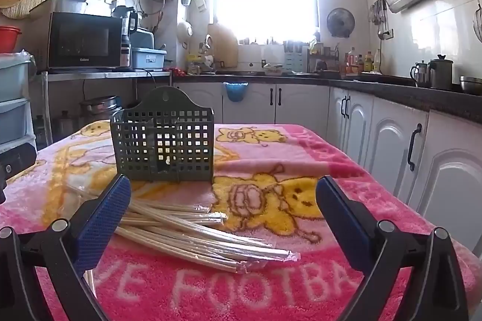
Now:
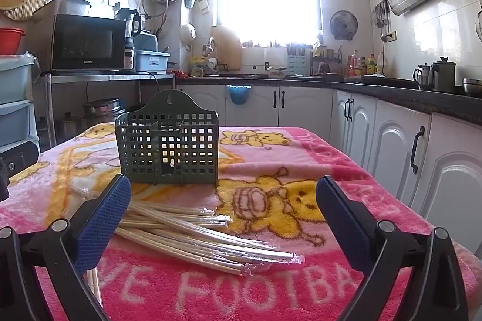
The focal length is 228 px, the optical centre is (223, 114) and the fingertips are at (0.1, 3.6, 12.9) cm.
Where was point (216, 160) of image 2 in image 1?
[212, 157]
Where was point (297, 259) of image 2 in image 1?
[293, 256]
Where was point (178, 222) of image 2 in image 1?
[174, 220]
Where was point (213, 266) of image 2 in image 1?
[209, 263]
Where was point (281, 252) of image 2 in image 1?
[277, 250]
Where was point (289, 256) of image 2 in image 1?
[285, 253]
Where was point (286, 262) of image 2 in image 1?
[282, 259]
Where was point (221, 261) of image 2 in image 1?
[216, 259]
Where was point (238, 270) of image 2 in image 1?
[233, 267]
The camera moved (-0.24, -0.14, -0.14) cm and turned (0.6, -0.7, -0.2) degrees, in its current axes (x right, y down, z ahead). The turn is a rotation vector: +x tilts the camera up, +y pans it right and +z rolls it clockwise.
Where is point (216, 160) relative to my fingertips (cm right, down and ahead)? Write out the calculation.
Match in image 1: (212, 157)
Lens distortion: small
Without the rotation = (212, 157) rotated by (-0.6, 0.7, 0.2) degrees = (215, 159)
Disparity in x = 215 - 216 = -1 px, too small to triangulate
Depth by eye ≈ 38.0 cm
Right of the camera = (x - centre x) · depth / focal length = (216 - 223) · 38.0 / 228 = -1.2 cm
Down from the camera = (y - centre y) · depth / focal length = (160 - 114) · 38.0 / 228 = 7.7 cm
Offset = (right, down, depth) - fingertips = (-1.2, 7.7, 38.0) - (0.1, 3.6, 12.9) = (-1.3, 4.1, 25.1) cm
Between the fingers? no
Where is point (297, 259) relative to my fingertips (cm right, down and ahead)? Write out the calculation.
Match in image 1: (293, 256)
Lens distortion: too large to triangulate
Depth by eye ≈ 18.8 cm
Right of the camera ≈ 7.5 cm
Down from the camera ≈ 14.6 cm
Offset = (right, down, depth) - fingertips = (7.5, 14.6, 18.8) - (0.1, 3.6, 12.9) = (7.4, 11.0, 5.9) cm
Between the fingers? no
